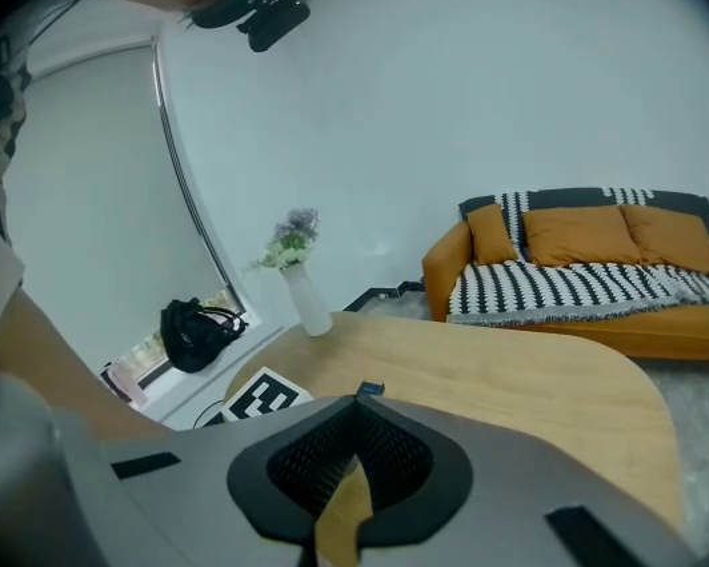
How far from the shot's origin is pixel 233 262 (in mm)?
974

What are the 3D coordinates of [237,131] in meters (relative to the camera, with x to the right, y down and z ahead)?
(-0.671, -0.884, 0.928)

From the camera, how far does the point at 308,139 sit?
4.205ft

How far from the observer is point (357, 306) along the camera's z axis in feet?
5.534

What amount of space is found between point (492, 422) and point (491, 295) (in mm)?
541

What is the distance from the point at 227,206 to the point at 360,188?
0.942m

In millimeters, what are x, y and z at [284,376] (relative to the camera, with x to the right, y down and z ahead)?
(-187, 246, 488)

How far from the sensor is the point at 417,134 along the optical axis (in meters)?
1.065

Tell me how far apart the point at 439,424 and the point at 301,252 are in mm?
522

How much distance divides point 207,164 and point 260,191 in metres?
0.327

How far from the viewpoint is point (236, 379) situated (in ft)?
1.745

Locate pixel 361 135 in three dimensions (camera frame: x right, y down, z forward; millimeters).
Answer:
(47, -1046, 1257)

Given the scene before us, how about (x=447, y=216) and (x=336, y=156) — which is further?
(x=336, y=156)

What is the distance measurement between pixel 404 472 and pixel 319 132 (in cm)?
179.9

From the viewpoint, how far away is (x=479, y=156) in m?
0.934

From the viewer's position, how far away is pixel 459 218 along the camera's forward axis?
1.167m

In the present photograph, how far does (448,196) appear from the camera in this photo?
3.760ft

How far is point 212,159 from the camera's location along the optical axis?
0.853 metres

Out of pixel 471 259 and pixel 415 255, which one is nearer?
pixel 471 259

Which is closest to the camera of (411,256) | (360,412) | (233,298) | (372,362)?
(360,412)

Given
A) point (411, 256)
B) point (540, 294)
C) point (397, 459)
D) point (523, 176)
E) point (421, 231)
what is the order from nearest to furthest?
point (397, 459)
point (540, 294)
point (523, 176)
point (421, 231)
point (411, 256)

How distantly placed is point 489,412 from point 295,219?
0.608 metres
